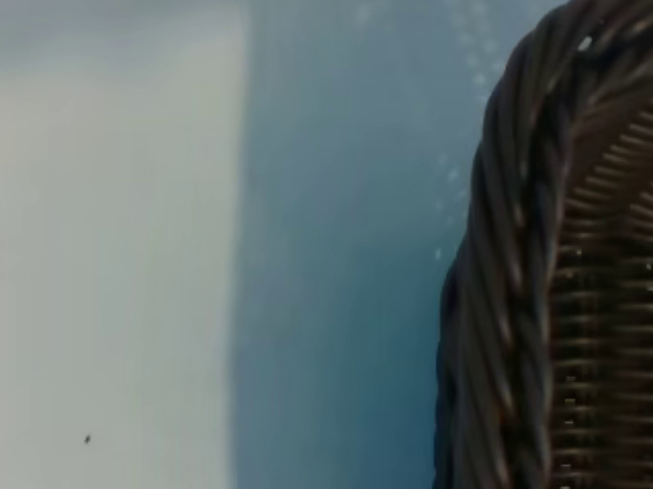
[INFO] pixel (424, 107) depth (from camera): 29.8 cm
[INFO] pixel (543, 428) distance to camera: 19.9 cm
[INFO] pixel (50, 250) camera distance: 26.7 cm
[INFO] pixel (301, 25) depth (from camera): 29.0 cm
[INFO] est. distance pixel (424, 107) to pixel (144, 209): 8.3 cm
